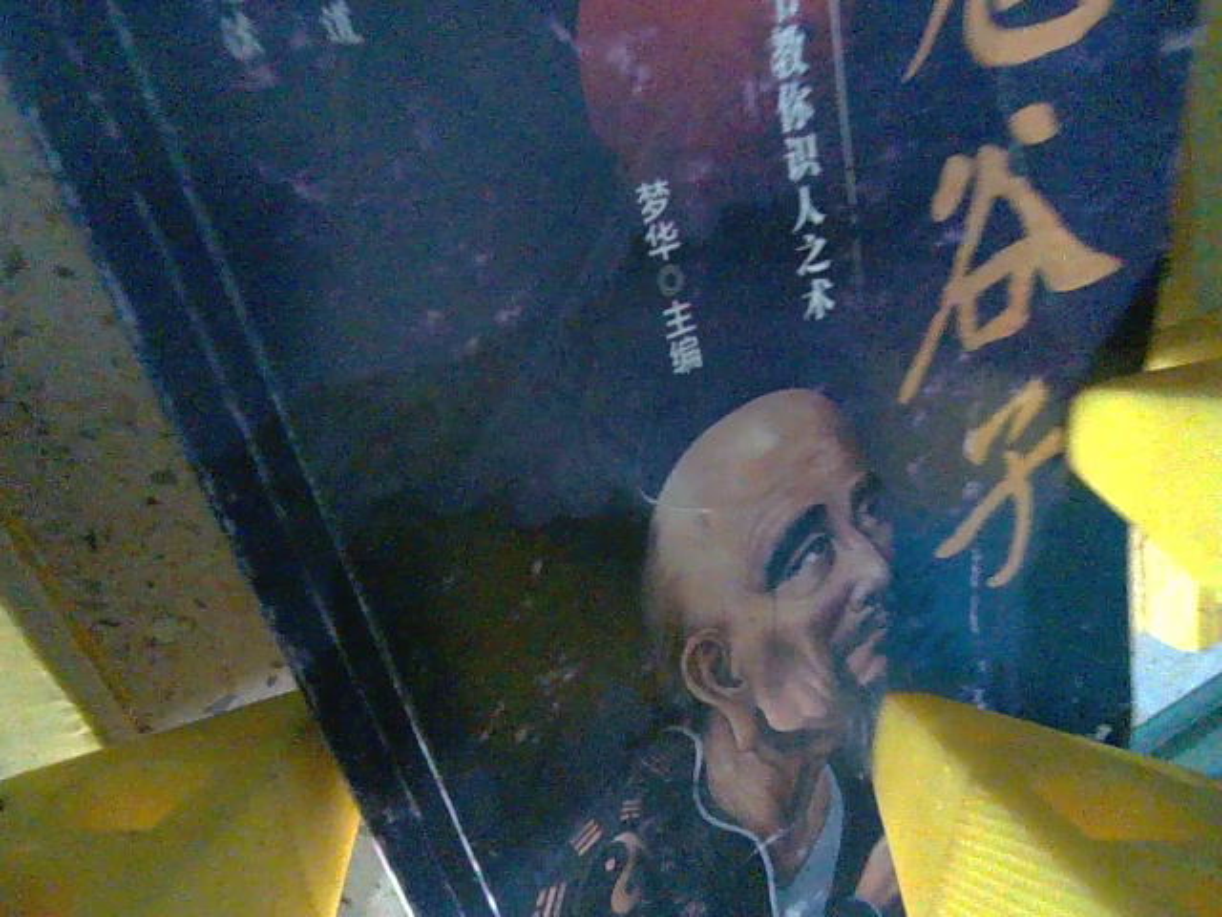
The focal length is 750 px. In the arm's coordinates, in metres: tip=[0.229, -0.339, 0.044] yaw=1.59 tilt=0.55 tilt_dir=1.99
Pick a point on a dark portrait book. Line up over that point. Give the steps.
Dark portrait book: pixel (617, 354)
Where the gripper would land: (607, 716)
Offset right in the image ≈ 0.001 m
Offset up in the image ≈ 0.047 m
Image right, in the arm's axes = (cos(yaw), sin(yaw)) = (cos(1.59), sin(1.59)) = (-0.019, 1.000)
Image up, in the arm's axes = (-sin(yaw), cos(yaw)) = (-1.000, -0.019)
Move = offset right × image right + offset up × image up = 0.001 × (-0.019, 1.000) + 0.047 × (-1.000, -0.019) = (-0.047, 0.000) m
Target = tip + move = (0.229, -0.339) + (-0.047, 0.000) = (0.182, -0.339) m
Distance to move = √((-0.047)² + 0.000²) = 0.047 m
Lined up before moving (within 0.02 m)? 0.047 ≥ 0.02, so no
